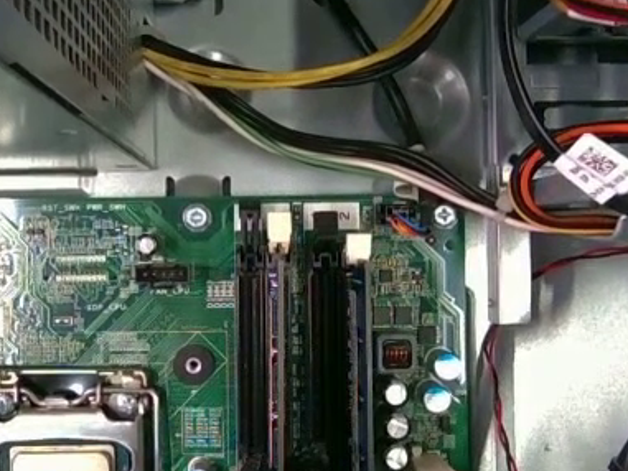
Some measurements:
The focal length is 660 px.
Tell me if the spot at (81,308) is farther away than the spot at (437,7). Return a boolean.
True
Tell me if the spot at (511,340) is farther away than the white latch at (279,224). Return a boolean.
True
Tell me if the spot at (183,69) is farther away than the spot at (585,351). Return a boolean.
False
Depth of the spot at (368,269) from the viewer?
~18.1 cm.
Range to the spot at (46,348)?
~18.5 cm.
Distance between the spot at (437,7) and the white latch at (279,224) please
~6.6 cm.
